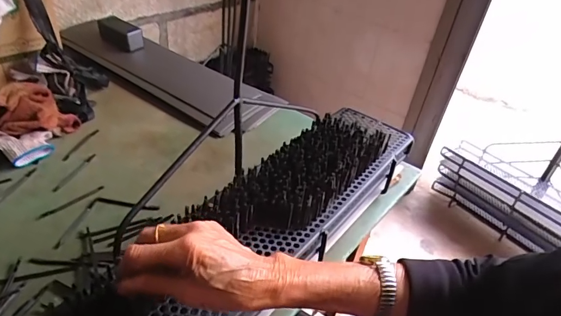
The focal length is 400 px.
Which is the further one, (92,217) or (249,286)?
(92,217)

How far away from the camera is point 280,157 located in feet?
1.87

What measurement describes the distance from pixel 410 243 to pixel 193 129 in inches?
38.78

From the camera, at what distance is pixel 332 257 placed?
614 mm

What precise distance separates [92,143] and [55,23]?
1.004ft

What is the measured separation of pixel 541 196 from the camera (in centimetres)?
142.5

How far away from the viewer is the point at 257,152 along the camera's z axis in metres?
0.85

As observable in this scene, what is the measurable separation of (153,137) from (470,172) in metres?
1.17

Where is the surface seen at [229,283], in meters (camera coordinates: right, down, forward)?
(-0.042, 0.103, 0.330)

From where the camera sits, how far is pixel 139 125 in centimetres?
84.5

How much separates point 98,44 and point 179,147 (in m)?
0.50

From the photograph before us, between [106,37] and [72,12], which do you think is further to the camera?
[72,12]

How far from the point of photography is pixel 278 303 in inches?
13.75

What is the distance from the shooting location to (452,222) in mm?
1659

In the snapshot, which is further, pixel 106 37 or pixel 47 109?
pixel 106 37

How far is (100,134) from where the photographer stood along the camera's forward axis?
0.80 metres

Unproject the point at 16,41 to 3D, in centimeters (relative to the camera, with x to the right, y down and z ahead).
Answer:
(-54.7, -24.2, 81.9)

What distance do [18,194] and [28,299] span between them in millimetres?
221

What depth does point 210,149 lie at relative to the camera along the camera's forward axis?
79.2 centimetres

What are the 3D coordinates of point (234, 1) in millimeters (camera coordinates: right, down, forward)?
(-208, -707, 1824)

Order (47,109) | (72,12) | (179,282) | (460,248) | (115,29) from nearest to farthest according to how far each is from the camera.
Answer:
(179,282) → (47,109) → (115,29) → (72,12) → (460,248)

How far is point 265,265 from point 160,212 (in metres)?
0.33

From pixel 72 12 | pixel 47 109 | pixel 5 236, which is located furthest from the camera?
pixel 72 12
